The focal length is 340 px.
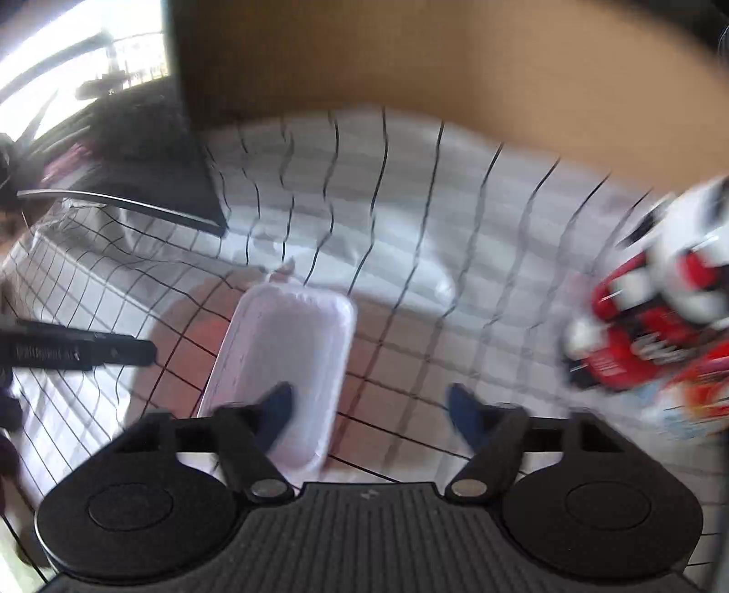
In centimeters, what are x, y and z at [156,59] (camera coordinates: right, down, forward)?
(-13.9, -15.9, 14.3)

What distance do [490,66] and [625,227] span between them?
0.188 m

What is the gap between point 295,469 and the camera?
26.9cm

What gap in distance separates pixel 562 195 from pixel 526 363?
16.5cm

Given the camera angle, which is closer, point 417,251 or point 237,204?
point 417,251

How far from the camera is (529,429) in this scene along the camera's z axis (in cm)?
7.7

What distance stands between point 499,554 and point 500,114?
265 mm

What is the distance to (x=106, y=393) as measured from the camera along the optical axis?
11.13 inches

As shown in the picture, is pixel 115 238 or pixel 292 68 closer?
pixel 292 68

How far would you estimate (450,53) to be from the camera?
18.9 centimetres

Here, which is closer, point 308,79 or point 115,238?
point 308,79

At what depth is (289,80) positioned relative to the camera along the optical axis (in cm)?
24.5

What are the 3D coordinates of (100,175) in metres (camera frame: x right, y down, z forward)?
(-0.316, -0.151, 0.281)

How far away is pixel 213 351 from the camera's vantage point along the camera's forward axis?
315mm

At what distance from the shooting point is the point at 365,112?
24.3 centimetres

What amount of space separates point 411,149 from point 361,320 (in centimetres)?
16.9

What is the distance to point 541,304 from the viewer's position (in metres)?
0.299
